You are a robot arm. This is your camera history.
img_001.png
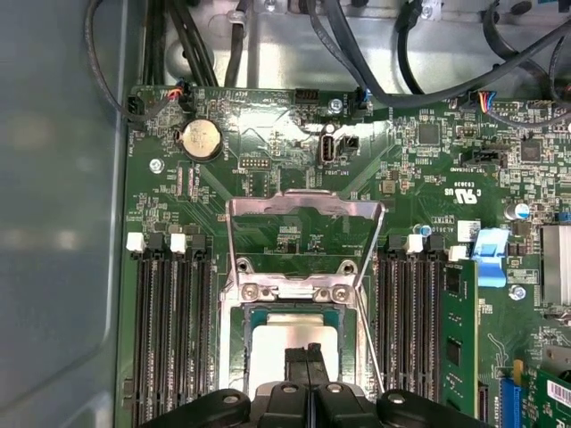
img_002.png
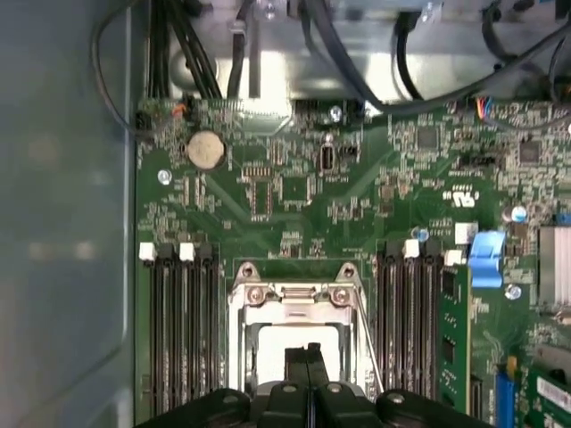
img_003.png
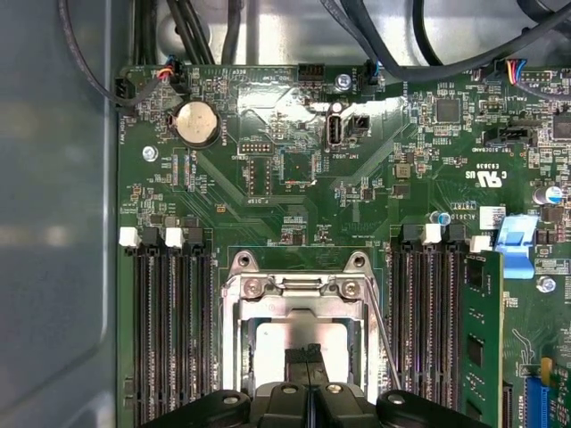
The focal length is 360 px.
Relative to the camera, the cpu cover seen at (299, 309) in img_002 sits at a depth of 18.9 cm.
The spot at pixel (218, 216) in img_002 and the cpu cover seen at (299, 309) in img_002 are 6.6 cm apart.
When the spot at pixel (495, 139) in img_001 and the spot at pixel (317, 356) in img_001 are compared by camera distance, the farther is the spot at pixel (495, 139) in img_001.
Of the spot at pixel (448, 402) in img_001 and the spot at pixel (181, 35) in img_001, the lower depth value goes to the spot at pixel (448, 402) in img_001.
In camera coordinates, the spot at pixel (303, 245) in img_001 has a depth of 18.7 cm.
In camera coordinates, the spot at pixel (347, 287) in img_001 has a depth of 18.2 cm.
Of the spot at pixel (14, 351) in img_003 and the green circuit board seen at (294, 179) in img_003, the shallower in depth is the spot at pixel (14, 351) in img_003.
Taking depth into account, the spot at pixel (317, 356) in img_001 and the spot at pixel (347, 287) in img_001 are 4.9 cm apart.
